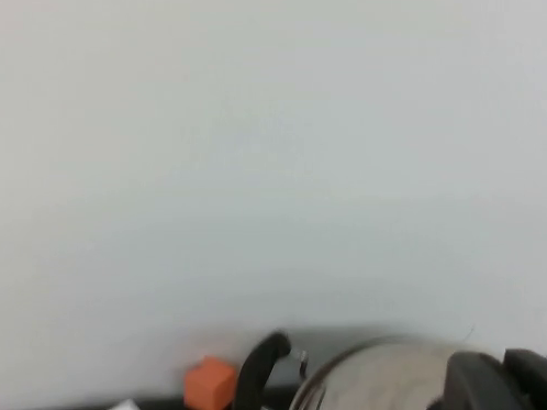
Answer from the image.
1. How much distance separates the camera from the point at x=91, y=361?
approximately 23.2 in
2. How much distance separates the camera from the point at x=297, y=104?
approximately 19.0 in
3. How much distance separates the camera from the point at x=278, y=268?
approximately 22.2 in
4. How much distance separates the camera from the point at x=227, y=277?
approximately 22.1 in
